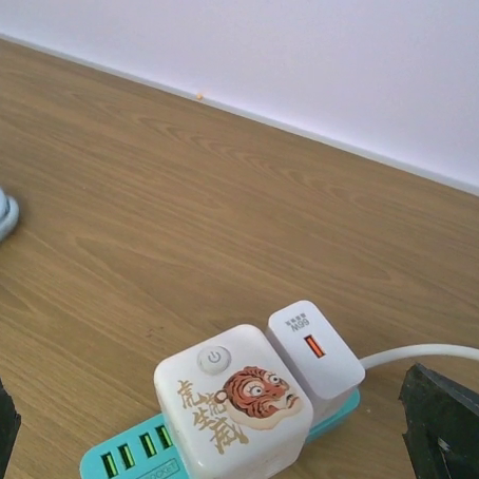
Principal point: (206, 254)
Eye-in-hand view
<question>Tell me the coordinates of the teal socket strip in the camera's frame of reference, where the axes are x right, y down, z forward, in inches.</question>
<answer>(-1.4, 4.4, 8.3)</answer>
